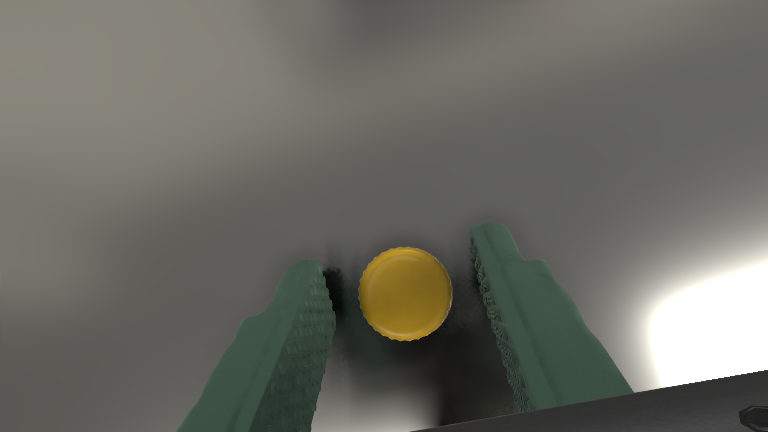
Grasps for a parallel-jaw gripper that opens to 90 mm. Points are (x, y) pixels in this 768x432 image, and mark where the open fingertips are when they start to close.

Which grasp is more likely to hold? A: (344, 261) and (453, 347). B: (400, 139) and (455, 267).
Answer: A

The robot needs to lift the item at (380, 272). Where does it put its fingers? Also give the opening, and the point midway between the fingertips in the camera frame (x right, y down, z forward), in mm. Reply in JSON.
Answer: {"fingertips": [[393, 217], [419, 370]], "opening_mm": 53, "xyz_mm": [8, 26, 194]}

